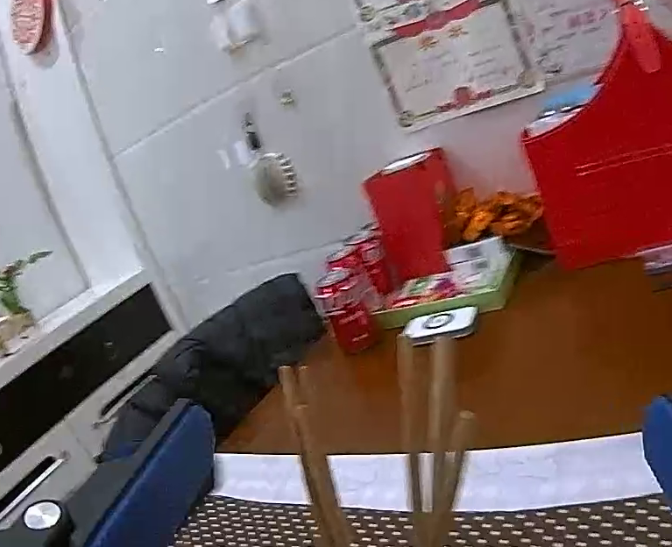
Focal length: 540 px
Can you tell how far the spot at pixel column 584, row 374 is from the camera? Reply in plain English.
About 48.9 cm from the camera.

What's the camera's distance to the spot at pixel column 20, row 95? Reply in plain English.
141.7 cm or so.

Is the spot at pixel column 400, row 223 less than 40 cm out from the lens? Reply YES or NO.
NO

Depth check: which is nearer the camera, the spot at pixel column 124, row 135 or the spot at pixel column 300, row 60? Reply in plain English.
That's the spot at pixel column 300, row 60.

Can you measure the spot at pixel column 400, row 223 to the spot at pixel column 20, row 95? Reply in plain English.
They're about 131.5 cm apart.

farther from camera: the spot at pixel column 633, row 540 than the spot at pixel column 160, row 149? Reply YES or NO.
NO

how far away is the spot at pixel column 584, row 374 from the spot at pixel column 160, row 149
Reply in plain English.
roughly 111.1 cm

